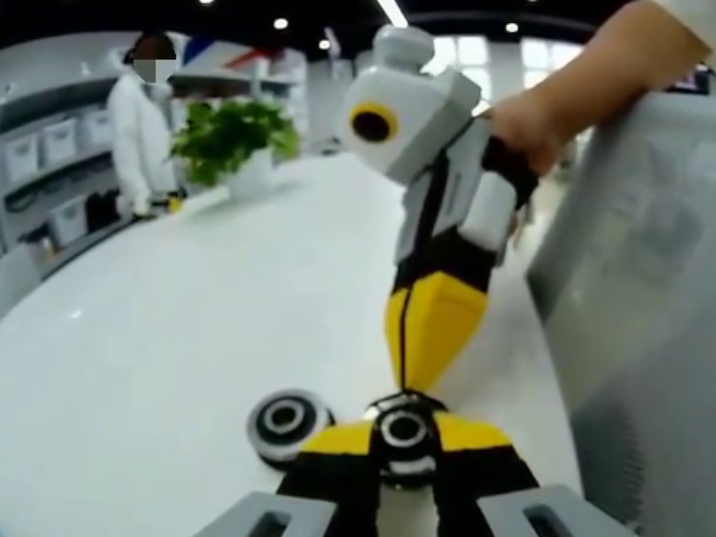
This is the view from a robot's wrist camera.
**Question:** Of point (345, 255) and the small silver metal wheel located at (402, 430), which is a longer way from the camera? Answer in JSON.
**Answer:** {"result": "point (345, 255)"}

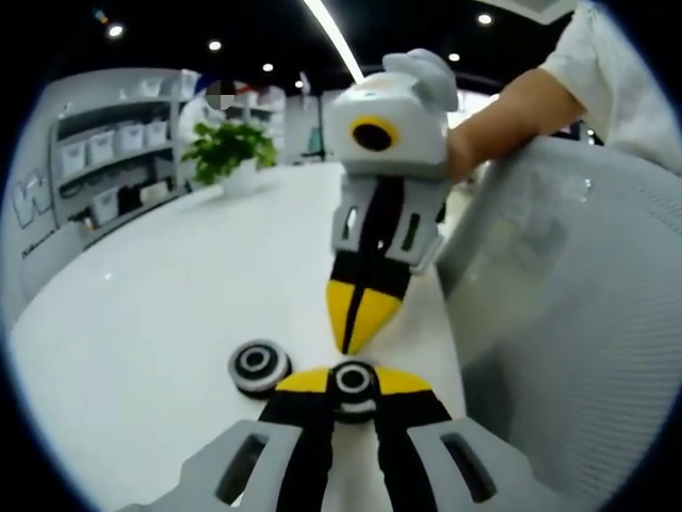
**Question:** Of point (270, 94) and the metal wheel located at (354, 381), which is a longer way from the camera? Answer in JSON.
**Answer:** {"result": "point (270, 94)"}

